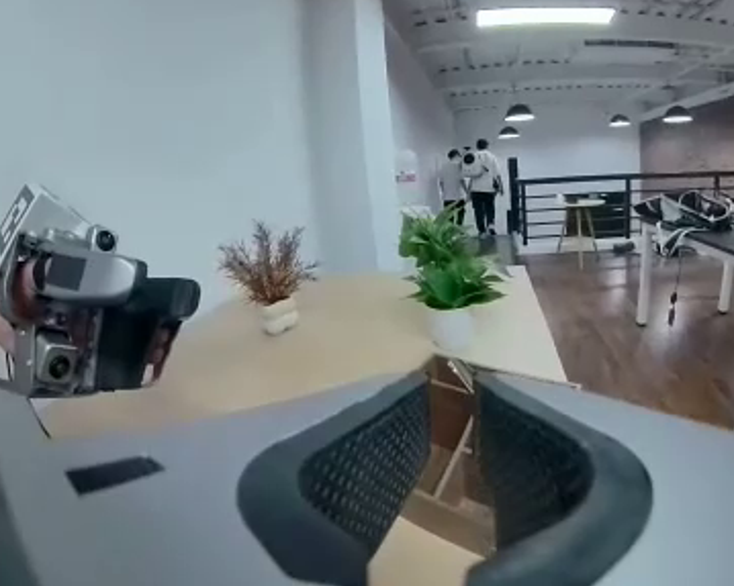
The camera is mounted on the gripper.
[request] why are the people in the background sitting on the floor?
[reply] they aren't sitting, they're upright on their feet.
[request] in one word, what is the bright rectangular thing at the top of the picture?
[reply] light
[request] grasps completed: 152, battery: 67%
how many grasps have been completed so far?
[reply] 152 grasps have been completed.
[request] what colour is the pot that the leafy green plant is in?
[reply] the pot is white.
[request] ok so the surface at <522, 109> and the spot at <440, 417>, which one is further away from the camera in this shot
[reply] The surface at <522, 109>, by depth.
